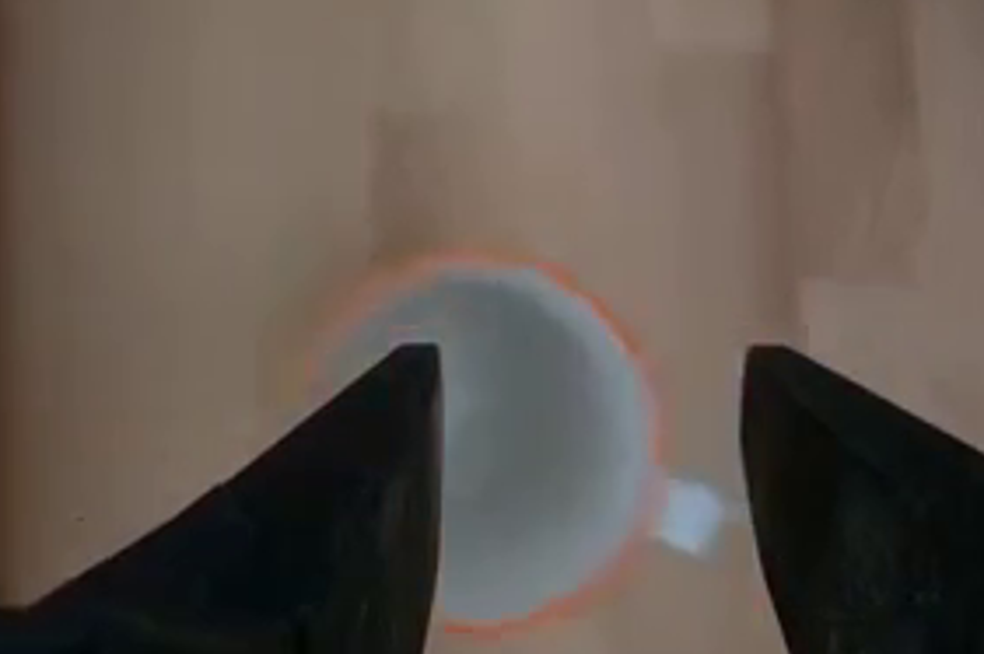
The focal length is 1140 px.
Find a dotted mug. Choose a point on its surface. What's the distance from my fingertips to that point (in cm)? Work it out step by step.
Where the fingertips would meet: pixel (612, 409), depth ≈ 11.0 cm
Dotted mug: pixel (484, 442), depth ≈ 29.8 cm
Forward = object depth - fingertip depth = 29.8 - 11.0 = 18.8 cm
Right of the fingertips ≈ -1.6 cm
Down from the fingertips ≈ 4.2 cm
Distance = sqrt(forward^2 + right^2 + down^2) = sqrt(18.8^2 + (-1.6)^2 + 4.2^2) = 19.3 cm
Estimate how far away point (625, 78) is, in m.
0.372
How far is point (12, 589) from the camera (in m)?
0.330
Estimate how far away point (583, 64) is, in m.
0.370
